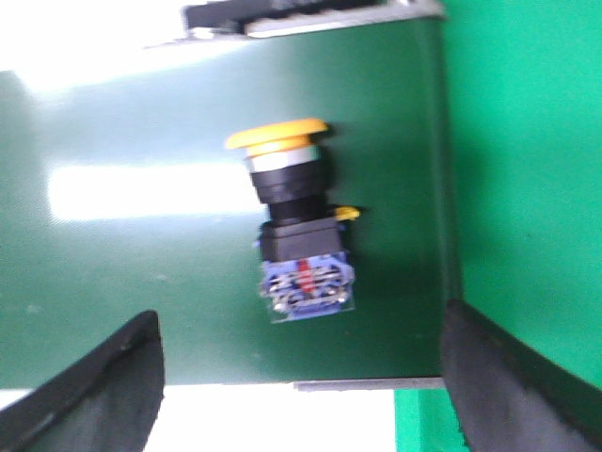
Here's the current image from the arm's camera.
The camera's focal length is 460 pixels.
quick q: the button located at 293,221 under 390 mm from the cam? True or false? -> True.
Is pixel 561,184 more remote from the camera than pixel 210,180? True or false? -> True.
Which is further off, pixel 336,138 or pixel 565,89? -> Pixel 565,89.
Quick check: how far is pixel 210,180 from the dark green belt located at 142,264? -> About 49 mm.
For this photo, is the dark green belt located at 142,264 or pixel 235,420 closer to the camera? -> The dark green belt located at 142,264.
